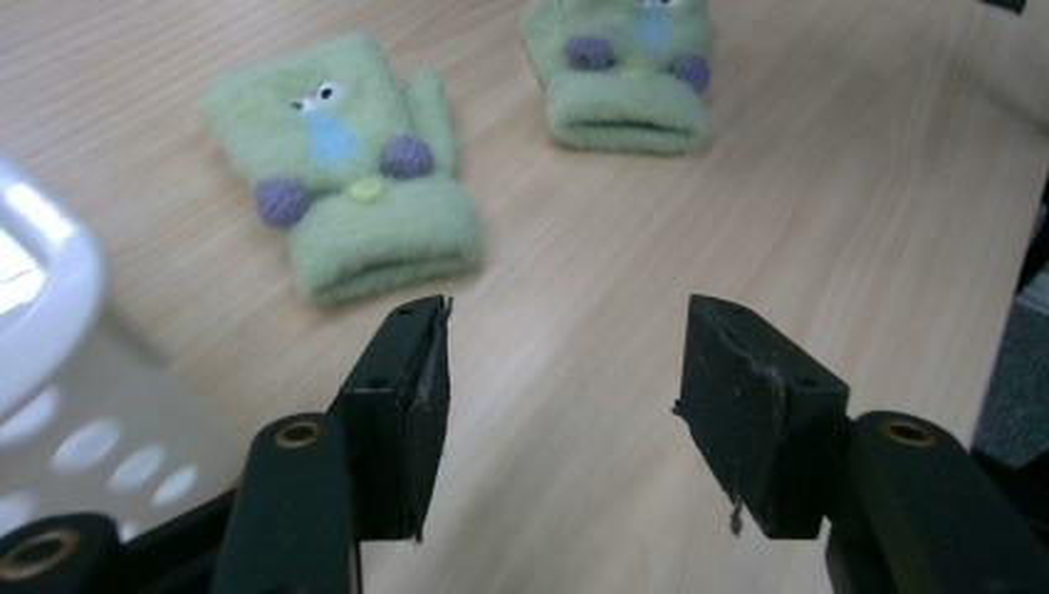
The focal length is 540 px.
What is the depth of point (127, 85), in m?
0.221
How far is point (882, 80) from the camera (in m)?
0.243
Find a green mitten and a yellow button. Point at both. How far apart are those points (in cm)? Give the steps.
Green mitten: pixel (337, 139), depth ≈ 18.0 cm
Yellow button: pixel (364, 189), depth ≈ 17.4 cm
Gap across the image ≈ 2.1 cm
Depth gap = 18.0 - 17.4 = 0.6 cm
Straight-line distance = √(gap across the image² + depth gap²) = √(2.1² + 0.6²) = 2.2 cm
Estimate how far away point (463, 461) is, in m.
0.142
